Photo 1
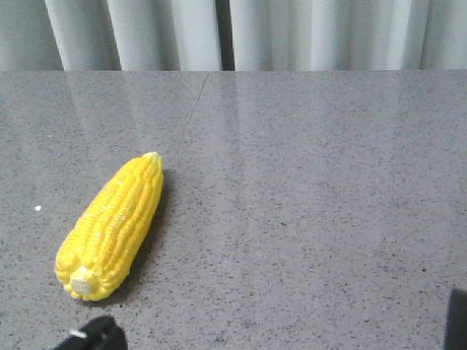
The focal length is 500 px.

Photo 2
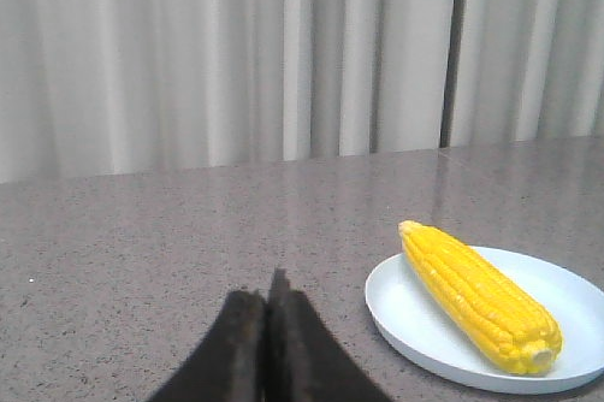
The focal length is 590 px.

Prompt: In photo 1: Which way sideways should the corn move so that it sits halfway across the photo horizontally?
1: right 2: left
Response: 1: right

